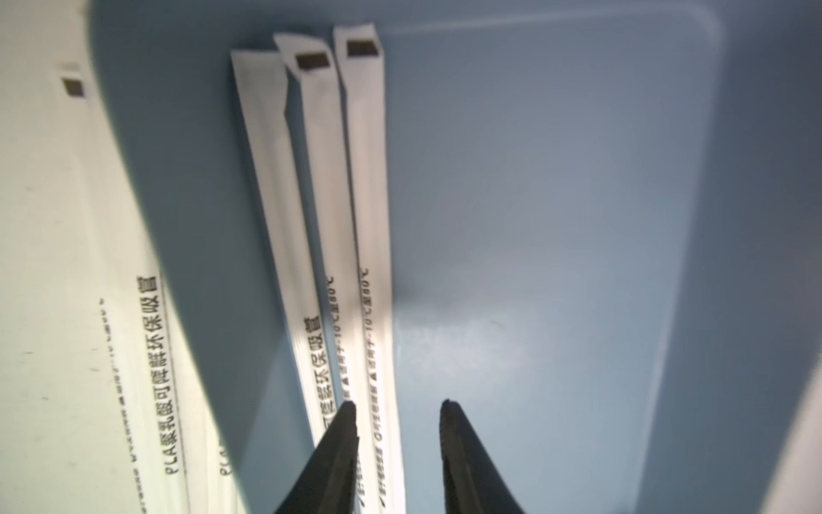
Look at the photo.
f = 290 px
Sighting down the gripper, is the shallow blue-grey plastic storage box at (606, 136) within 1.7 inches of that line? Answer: No.
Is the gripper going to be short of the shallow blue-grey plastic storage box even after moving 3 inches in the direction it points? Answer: No.
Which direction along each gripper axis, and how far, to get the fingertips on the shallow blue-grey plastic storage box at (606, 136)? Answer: Right: 2.9 inches, then up: 3.0 inches, then forward: 1.9 inches.
